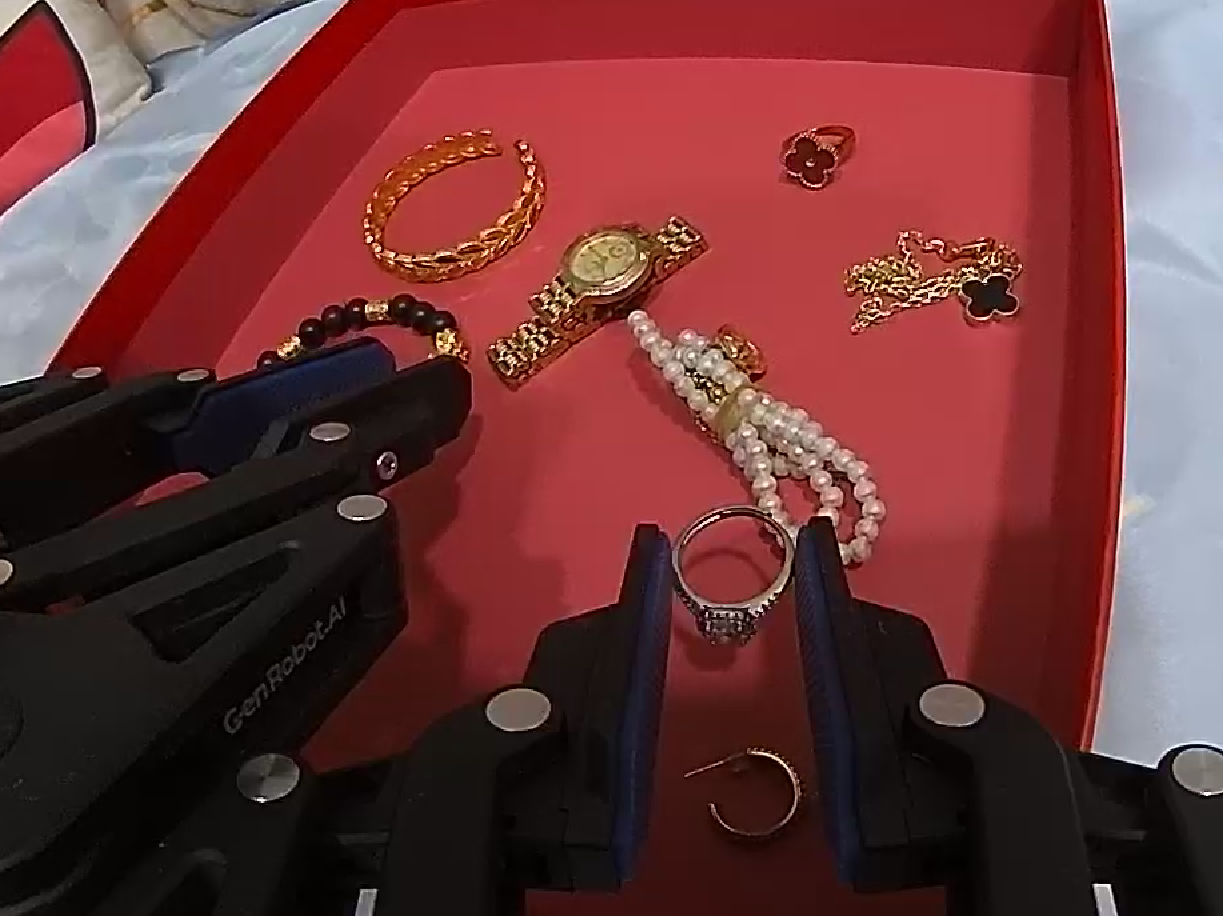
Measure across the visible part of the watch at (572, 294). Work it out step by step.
True size: about 5.9 cm
Opposite edges: (487, 353), (682, 220)
Size in the image = sqrt((682 - 487)^2 + (353 - 220)^2) = 236 px
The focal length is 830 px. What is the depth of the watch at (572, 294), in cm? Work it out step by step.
Depth = focal length * true size / size in the image = 830 * 5.9 / 236 = 20.8 cm
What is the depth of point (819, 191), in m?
0.21
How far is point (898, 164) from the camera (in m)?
0.21
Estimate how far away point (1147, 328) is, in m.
0.18
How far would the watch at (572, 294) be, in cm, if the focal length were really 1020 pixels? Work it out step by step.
Depth = focal length * true size / size in the image = 1020 * 5.9 / 236 = 25.5 cm
